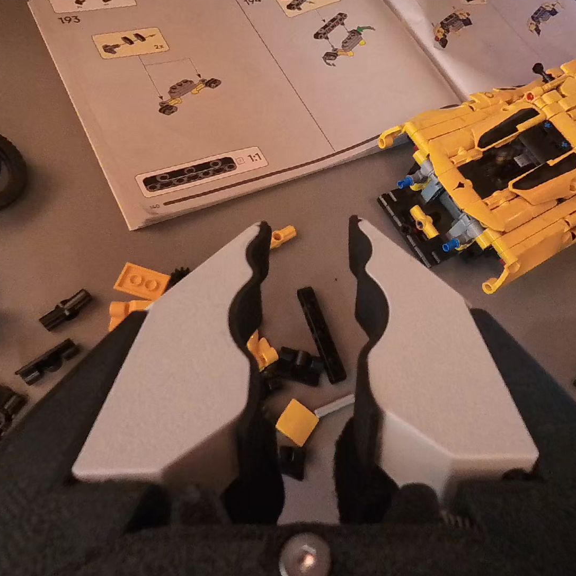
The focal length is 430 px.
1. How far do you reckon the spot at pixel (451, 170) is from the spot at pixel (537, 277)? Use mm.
109 mm.
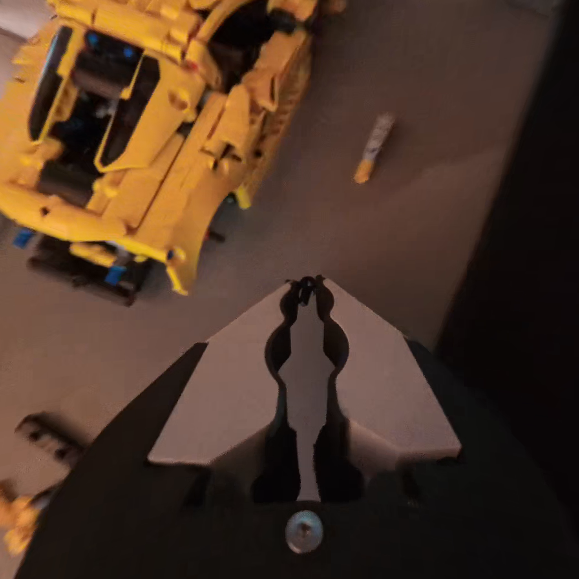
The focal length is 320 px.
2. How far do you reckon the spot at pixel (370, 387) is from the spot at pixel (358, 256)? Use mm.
123 mm.
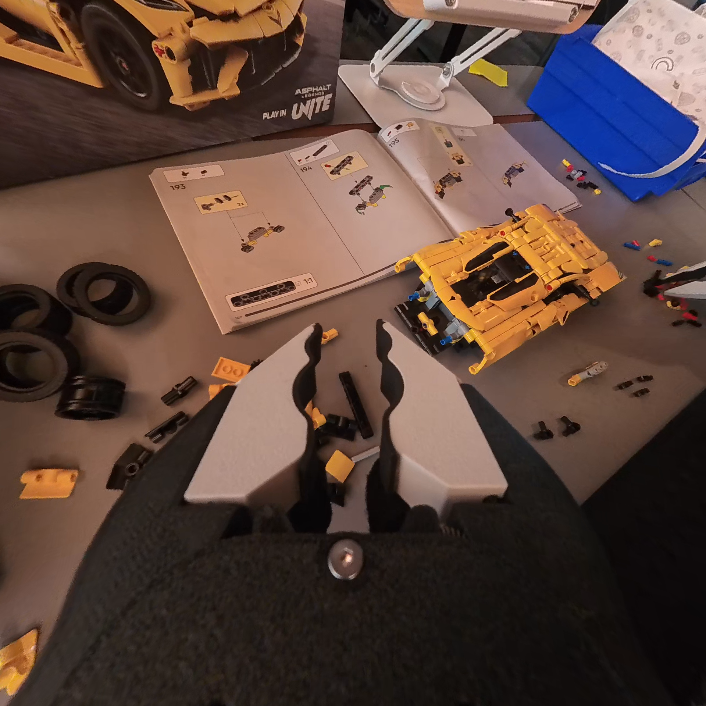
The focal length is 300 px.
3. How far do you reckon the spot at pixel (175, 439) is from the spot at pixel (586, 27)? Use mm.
797 mm.
